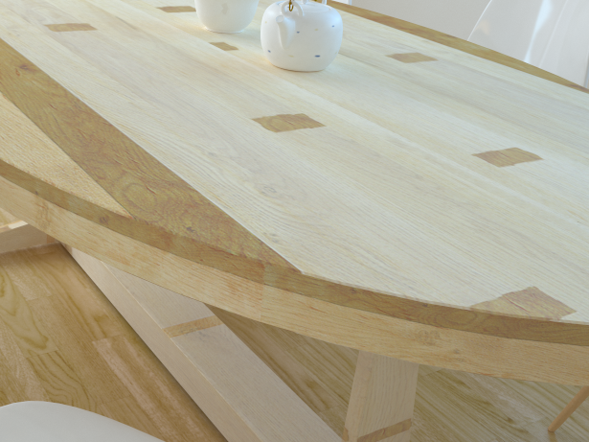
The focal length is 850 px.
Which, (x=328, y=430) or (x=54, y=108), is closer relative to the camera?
(x=54, y=108)

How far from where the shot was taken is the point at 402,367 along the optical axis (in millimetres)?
1319

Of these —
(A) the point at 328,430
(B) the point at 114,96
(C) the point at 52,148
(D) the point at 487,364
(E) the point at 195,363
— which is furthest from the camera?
(E) the point at 195,363

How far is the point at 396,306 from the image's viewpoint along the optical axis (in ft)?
2.59

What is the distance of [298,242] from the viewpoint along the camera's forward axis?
2.83 ft

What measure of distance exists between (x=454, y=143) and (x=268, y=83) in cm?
35

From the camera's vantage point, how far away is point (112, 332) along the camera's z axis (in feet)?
6.54

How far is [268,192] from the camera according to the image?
97 centimetres

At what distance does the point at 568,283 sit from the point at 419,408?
1065 mm

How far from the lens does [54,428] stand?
0.96m

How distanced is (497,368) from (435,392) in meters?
1.15

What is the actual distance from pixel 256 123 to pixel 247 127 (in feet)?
0.09

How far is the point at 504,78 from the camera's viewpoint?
1.58m

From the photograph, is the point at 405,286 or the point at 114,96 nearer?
the point at 405,286

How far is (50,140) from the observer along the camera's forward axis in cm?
106

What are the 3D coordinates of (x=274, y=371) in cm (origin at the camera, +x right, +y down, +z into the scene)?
(-5, 33, 192)

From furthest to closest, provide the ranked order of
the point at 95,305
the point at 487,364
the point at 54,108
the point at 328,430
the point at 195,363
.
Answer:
1. the point at 95,305
2. the point at 195,363
3. the point at 328,430
4. the point at 54,108
5. the point at 487,364

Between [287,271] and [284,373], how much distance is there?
3.75 ft

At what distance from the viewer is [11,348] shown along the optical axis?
6.21 ft

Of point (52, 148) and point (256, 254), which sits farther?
point (52, 148)

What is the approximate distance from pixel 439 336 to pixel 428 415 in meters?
1.09

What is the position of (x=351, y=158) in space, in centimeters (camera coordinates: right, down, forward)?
(7, -8, 110)

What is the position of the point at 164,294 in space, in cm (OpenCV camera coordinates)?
(-30, 17, 198)
